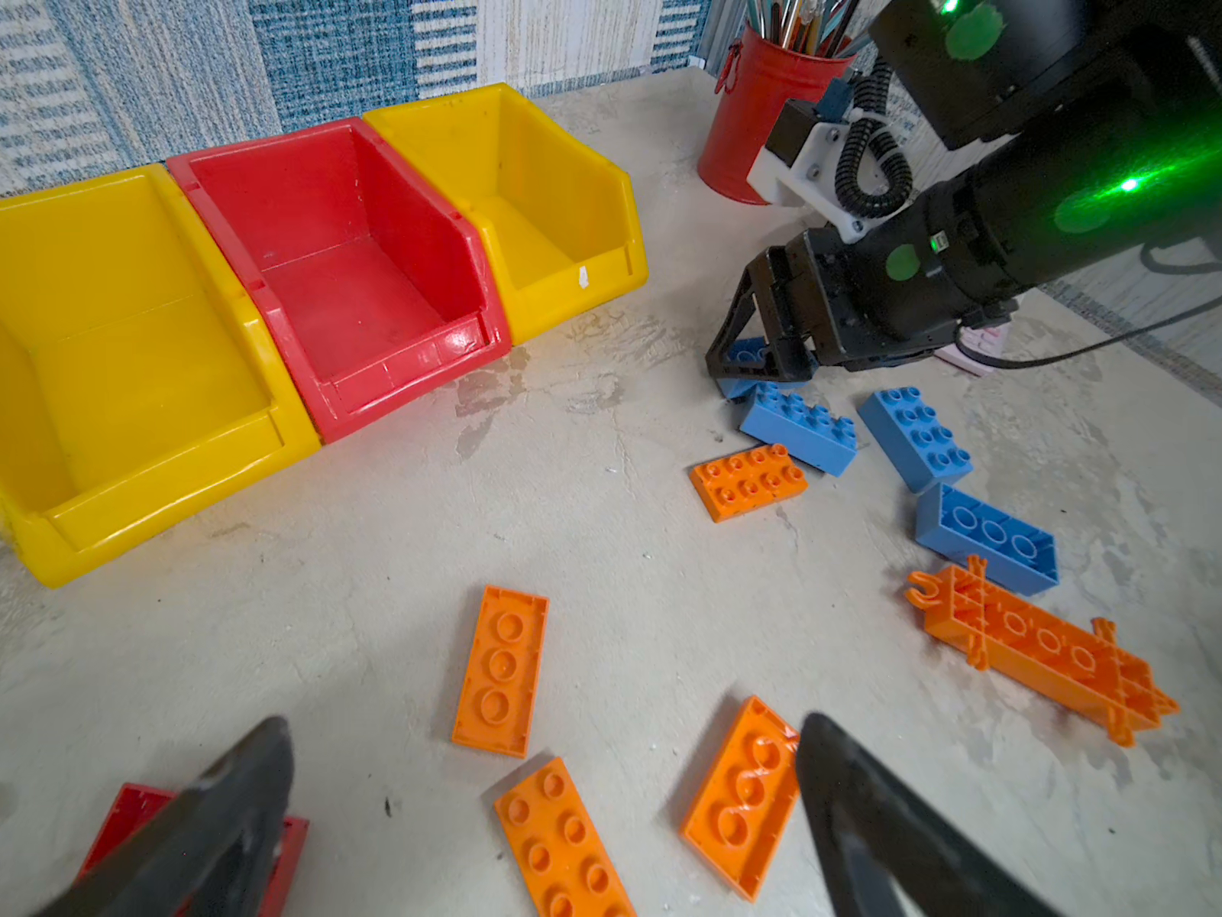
Carrying the orange lego @ (736, 819) to the blue brick @ (961, 526) means a horizontal move to the right in the frame.
To place the orange brick @ (497, 698) at the orange lego @ (736, 819), the robot would have to move it horizontally to the right in the image.
the on-screen vertical direction for getting the blue brick @ (961, 526) to the orange lego @ (736, 819) is down
the on-screen vertical direction for getting the orange brick @ (497, 698) to the blue brick @ (961, 526) is up
